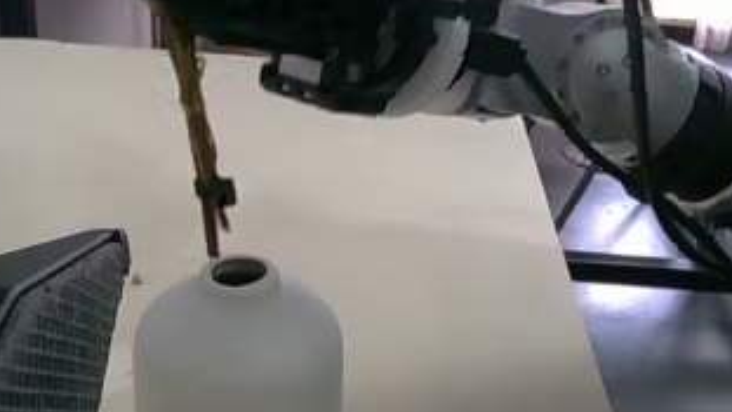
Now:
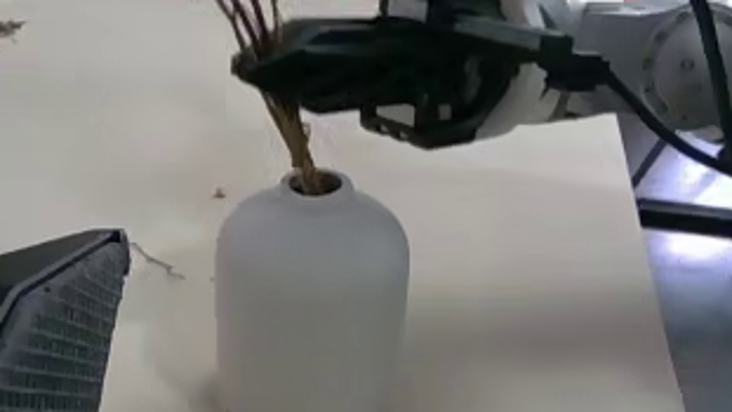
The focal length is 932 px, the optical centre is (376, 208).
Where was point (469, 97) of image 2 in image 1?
moved
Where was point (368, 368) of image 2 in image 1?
out of view
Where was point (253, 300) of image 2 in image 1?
[176, 402]
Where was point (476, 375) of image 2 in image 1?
out of view
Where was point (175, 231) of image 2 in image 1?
hidden
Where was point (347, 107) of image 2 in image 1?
moved
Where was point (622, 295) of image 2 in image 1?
[563, 363]
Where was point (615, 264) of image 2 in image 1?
[553, 331]
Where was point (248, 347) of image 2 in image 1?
out of view
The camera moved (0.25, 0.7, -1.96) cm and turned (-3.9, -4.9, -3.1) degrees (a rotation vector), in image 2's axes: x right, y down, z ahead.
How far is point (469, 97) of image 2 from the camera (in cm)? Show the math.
Match in image 1: it moved, so can't triangulate
Depth by eye ≈ 33.2 cm
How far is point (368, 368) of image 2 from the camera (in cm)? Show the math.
Match in image 1: out of view, so can't triangulate
Depth by eye ≈ 33.5 cm
